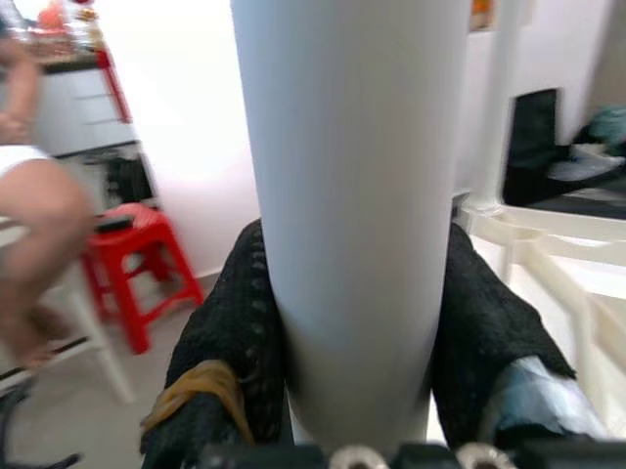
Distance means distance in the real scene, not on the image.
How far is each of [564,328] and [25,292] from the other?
102.9 cm

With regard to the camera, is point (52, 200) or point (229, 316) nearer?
point (229, 316)

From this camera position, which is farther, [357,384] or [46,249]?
[46,249]

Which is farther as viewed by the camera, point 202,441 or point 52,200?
point 52,200

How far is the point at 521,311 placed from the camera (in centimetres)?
6.0

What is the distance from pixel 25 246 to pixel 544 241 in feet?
3.257

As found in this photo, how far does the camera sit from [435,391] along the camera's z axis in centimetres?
7.1

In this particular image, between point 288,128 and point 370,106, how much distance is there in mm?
12

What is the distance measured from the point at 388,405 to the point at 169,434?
3.6 centimetres

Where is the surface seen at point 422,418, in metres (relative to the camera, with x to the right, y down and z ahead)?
(0.021, 0.036, 0.076)

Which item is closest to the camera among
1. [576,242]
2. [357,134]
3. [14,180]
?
[357,134]

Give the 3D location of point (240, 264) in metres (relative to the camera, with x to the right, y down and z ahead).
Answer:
(-0.013, 0.006, 0.072)

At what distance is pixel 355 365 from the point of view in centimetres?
6.3

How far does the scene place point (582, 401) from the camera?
0.064 metres

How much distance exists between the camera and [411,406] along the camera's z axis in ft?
0.232

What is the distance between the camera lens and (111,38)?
3.110 feet

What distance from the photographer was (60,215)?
0.870 m

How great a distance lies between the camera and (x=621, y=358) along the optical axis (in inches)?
13.36

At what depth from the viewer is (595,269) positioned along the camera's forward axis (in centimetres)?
43.8

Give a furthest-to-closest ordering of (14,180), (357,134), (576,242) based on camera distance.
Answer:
(14,180) > (576,242) > (357,134)

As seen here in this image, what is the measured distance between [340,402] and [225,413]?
0.77 inches

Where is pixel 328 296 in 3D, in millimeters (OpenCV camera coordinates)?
(2, 10, 58)

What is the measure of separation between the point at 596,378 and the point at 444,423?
1.122 ft
